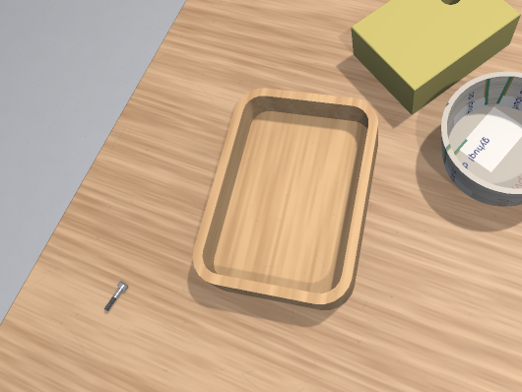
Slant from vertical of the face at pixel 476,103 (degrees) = 8
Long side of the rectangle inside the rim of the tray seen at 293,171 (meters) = 0.104
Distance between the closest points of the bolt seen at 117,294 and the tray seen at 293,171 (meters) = 0.045
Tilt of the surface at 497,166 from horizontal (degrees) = 0
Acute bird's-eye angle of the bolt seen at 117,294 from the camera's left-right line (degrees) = 57
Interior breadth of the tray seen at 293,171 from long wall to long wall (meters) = 0.073
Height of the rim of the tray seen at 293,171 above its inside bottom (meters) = 0.019
